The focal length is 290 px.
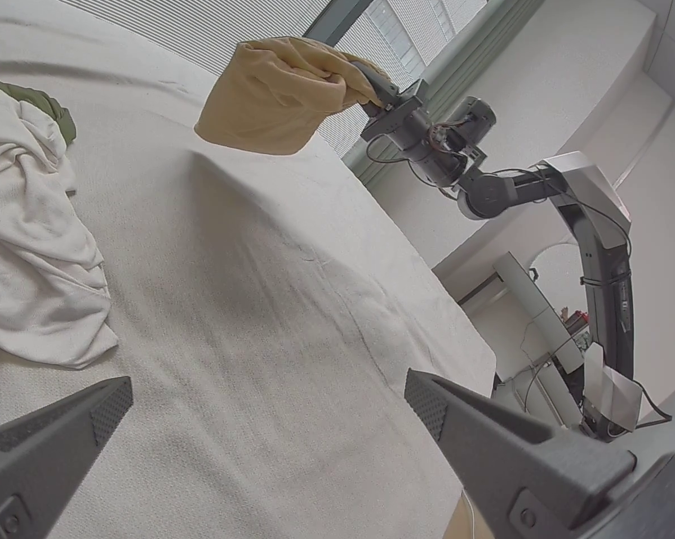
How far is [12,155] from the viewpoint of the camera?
0.384ft

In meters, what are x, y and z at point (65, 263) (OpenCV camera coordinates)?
(-0.188, 0.001, 0.148)

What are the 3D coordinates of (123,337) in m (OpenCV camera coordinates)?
(-0.158, 0.057, 0.182)

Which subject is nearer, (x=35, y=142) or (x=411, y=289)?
(x=35, y=142)

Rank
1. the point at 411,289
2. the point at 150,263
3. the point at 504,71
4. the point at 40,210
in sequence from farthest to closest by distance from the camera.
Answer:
the point at 504,71 → the point at 411,289 → the point at 150,263 → the point at 40,210

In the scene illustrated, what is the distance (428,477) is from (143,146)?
1.974 ft

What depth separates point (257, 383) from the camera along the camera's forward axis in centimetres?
26.1

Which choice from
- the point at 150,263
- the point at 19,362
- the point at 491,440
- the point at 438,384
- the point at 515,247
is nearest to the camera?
the point at 491,440

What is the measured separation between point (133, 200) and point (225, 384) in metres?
0.218

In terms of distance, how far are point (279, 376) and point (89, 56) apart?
64.9cm

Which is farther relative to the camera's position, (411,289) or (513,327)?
(513,327)

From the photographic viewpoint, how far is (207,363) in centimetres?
23.1

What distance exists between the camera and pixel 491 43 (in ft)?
5.155

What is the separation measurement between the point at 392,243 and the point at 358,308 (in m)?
0.540

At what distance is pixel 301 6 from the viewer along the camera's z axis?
1019 mm

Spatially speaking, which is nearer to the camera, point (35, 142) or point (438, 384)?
point (438, 384)

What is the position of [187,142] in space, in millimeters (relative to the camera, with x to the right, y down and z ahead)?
(-246, -216, 418)

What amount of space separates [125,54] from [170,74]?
133mm

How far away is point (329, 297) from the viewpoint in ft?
1.500

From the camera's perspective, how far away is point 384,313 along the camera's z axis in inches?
22.11

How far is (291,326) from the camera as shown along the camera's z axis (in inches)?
13.82

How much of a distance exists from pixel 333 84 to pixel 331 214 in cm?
44.4

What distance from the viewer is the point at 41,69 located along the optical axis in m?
0.215
